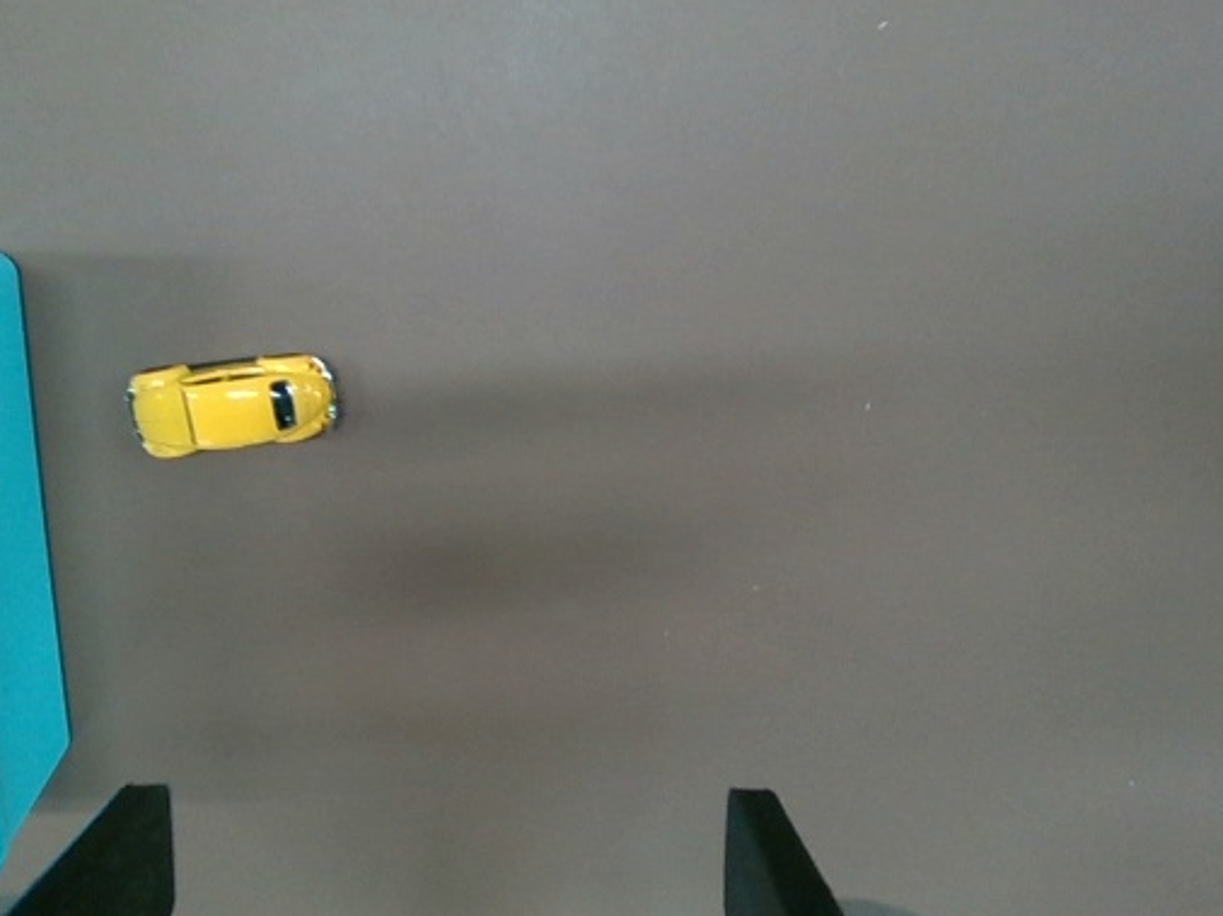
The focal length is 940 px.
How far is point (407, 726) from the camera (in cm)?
57.4
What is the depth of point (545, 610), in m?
0.55
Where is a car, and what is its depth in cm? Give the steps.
Location: (192, 409)
Opposite edges: (130, 417), (336, 391)
Span in pixels = √((336 − 130)² + (417 − 391)²) = 208 px
Physical span ≈ 10.6 cm
Distance from the camera = focal length × physical span / span in pixels = 940 × 10.6 / 208 = 47.9 cm
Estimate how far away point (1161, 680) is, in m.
0.57
